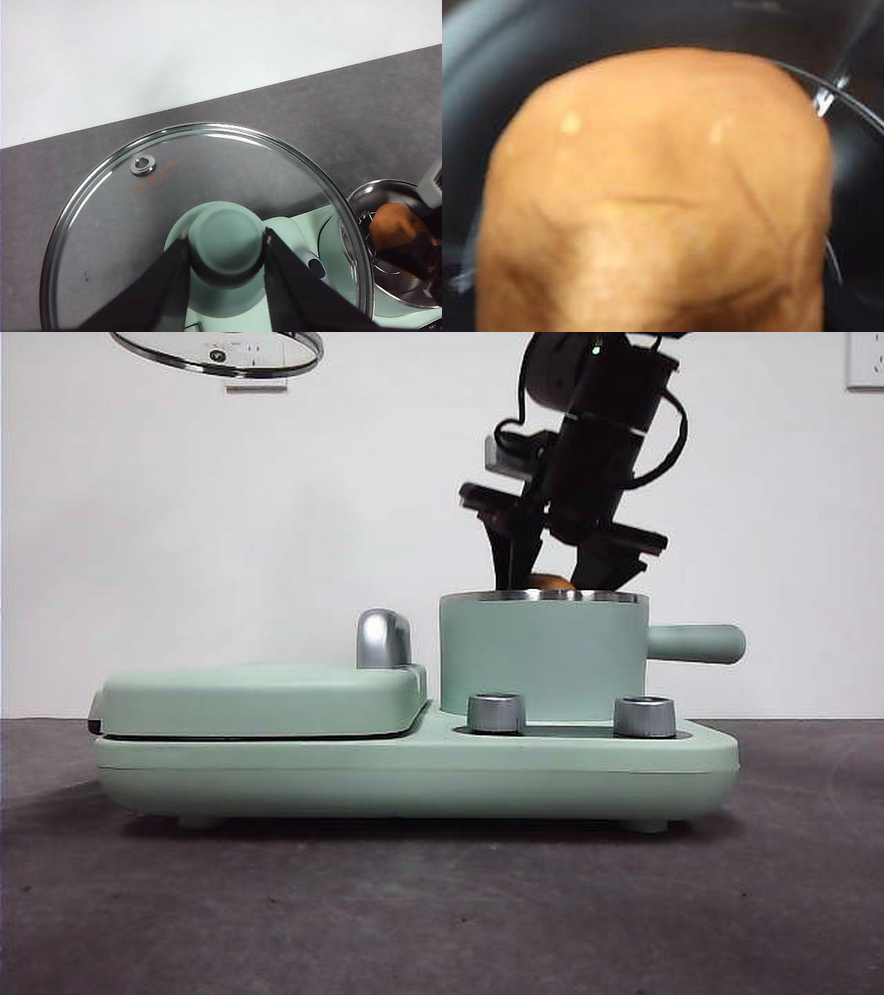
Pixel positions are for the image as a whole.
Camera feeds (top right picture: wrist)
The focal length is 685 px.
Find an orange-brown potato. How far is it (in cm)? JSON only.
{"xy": [654, 274], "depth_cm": 7.3}
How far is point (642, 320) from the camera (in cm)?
7.2
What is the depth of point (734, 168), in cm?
7.6
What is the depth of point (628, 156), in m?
0.077
